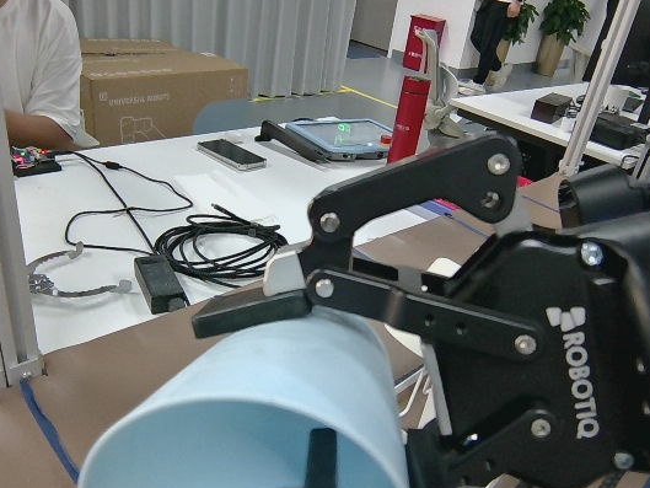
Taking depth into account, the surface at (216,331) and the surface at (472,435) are 8.2 cm apart.
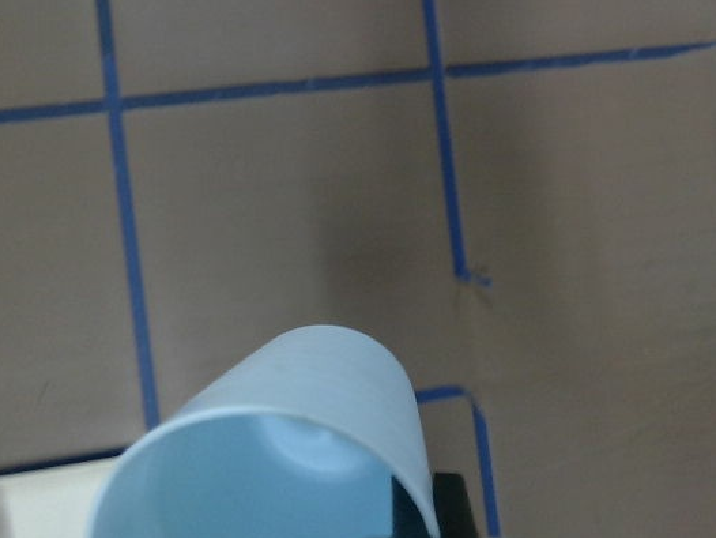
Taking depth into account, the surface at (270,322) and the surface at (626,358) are 28.8 cm apart.
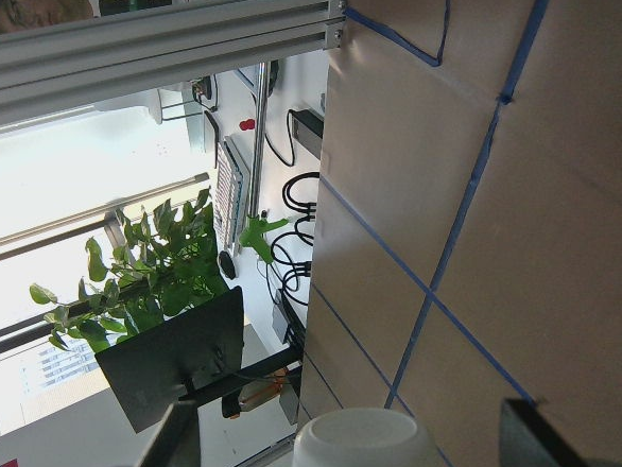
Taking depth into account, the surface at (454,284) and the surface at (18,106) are 43.6 cm apart.
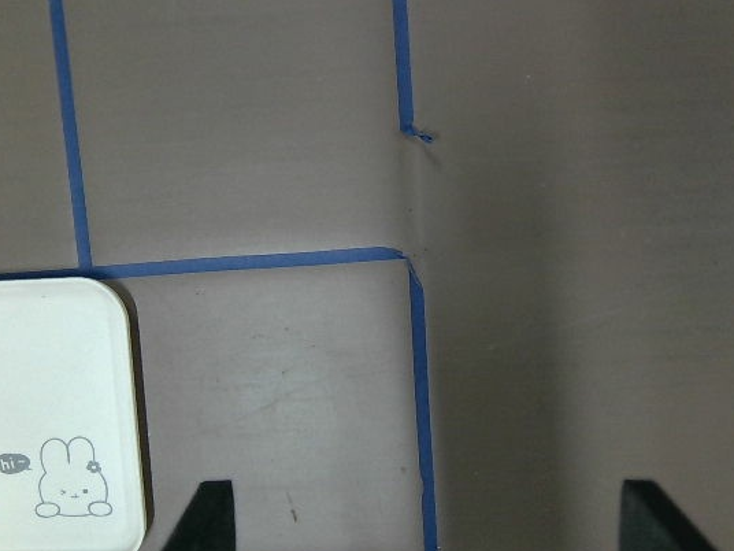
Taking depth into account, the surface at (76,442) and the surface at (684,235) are 47.3 cm apart.
